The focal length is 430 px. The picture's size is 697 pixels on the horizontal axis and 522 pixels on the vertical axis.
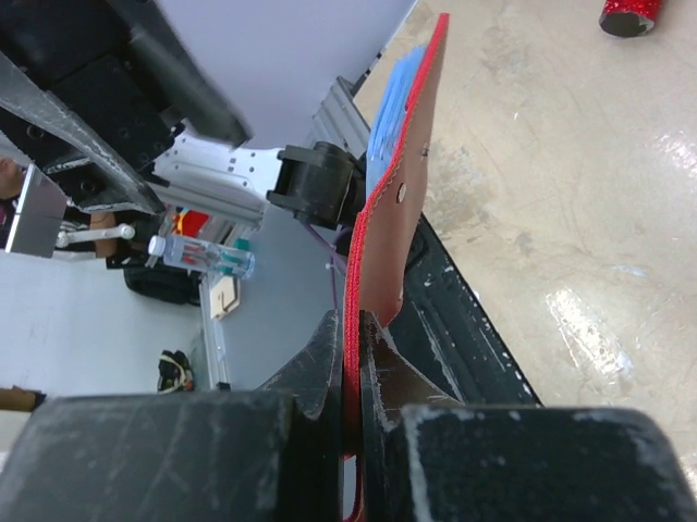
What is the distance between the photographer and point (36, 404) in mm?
2043

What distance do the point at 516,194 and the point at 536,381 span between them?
174mm

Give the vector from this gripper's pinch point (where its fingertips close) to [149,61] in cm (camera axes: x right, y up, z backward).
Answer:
(-9.6, 11.5, -4.9)

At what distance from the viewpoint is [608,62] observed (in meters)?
0.364

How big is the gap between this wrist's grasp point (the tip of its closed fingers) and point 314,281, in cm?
49.9

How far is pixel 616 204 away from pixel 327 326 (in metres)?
0.309

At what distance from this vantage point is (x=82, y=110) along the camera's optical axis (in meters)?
0.201

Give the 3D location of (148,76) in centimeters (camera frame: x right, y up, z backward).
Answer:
(-10.6, 9.7, -21.6)

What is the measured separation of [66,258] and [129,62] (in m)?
3.024

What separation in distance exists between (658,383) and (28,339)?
9.153ft

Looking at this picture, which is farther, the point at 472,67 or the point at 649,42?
the point at 472,67

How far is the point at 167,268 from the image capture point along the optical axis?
273.5 cm

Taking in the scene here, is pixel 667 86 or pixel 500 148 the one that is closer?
pixel 667 86

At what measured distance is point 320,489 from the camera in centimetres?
6.1

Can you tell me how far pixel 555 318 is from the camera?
35.7cm

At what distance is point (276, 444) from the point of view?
0.035 m

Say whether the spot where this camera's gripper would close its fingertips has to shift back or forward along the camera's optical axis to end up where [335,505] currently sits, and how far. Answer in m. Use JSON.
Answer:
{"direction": "back", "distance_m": 0.076}

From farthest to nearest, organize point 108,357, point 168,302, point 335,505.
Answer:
point 168,302, point 108,357, point 335,505

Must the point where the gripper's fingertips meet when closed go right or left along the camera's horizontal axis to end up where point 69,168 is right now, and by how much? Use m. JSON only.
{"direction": "left", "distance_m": 0.131}

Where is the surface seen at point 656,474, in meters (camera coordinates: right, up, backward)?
(0.021, -0.015, -0.030)

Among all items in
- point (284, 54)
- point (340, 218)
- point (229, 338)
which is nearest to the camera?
point (340, 218)

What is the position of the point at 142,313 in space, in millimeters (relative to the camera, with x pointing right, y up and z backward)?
(-1385, -298, -2744)

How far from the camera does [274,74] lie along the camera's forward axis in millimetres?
672

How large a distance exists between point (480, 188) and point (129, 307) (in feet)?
9.165

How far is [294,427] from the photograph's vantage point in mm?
42

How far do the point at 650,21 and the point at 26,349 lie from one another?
9.156 feet

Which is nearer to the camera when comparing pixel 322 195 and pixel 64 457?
pixel 64 457
